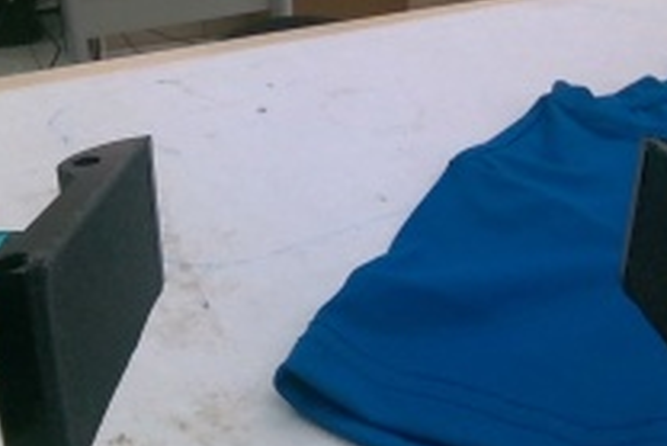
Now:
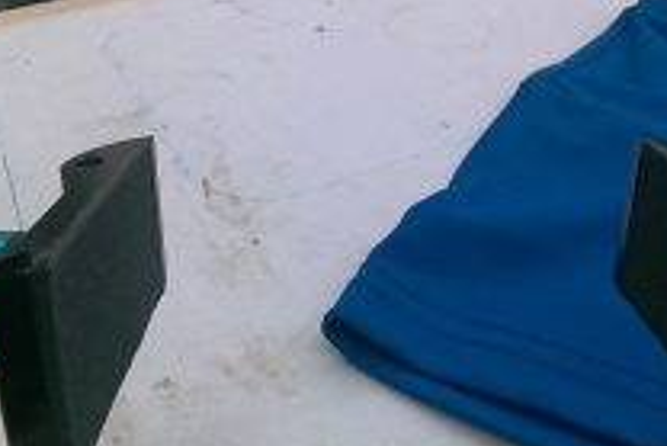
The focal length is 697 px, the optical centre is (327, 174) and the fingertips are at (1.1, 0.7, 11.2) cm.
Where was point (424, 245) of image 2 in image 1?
[368, 305]
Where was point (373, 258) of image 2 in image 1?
[321, 316]
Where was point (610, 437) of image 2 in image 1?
out of view
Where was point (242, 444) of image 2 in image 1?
out of view
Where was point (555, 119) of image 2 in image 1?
[483, 193]
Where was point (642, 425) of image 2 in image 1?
out of view
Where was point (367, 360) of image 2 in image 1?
[316, 412]
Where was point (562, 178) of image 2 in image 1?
[491, 245]
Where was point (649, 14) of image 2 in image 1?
[562, 101]
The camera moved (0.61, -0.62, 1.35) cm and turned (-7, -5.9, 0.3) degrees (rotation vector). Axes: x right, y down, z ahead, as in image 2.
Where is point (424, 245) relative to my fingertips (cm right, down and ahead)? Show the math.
In image 1: (368, 305)
Lens distortion: small
Corrected for the turn = (368, 305) rotated by (7, 5.9, -0.3) degrees = (440, 219)
Parallax in y = 219 - 245 = -26 px
Pixels from centre = 219 - 174 = 45 px
Depth = (focal length · move down - pixels from centre · move ahead) / parallax = (697 · (-0.62) - 45 · 1.35) / (-26) = (-432.14 - 60.75) / (-26) = -492.89 / (-26) = 19.0 cm
Right of the camera = (x - centre x) · depth / focal length = (424 - 327) · 19.0 / 697 = 2.6 cm
Down from the camera = (y - centre y) · depth / focal length = (245 - 174) · 19.0 / 697 = 1.9 cm
From the fingertips = (right, down, depth) - fingertips = (2.6, 1.9, 19.0) - (1.1, 0.7, 11.2) = (1.5, 1.2, 7.8) cm
Between the fingers? no
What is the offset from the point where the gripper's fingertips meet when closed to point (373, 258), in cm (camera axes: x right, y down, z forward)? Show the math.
In image 1: (321, 316)
Lens distortion: small
Corrected for the turn = (321, 316) rotated by (7, 5.9, -0.3) degrees = (393, 229)
Parallax in y = 229 - 258 = -29 px
Pixels from centre = 229 - 174 = 55 px
Depth = (focal length · move down - pixels from centre · move ahead) / parallax = (697 · (-0.62) - 55 · 1.35) / (-29) = (-432.14 - 74.25) / (-29) = -506.39 / (-29) = 17.5 cm
Right of the camera = (x - centre x) · depth / focal length = (373 - 327) · 17.5 / 697 = 1.2 cm
Down from the camera = (y - centre y) · depth / focal length = (258 - 174) · 17.5 / 697 = 2.1 cm
From the fingertips = (right, down, depth) - fingertips = (1.2, 2.1, 17.5) - (1.1, 0.7, 11.2) = (0.1, 1.4, 6.3) cm
Between the fingers? no
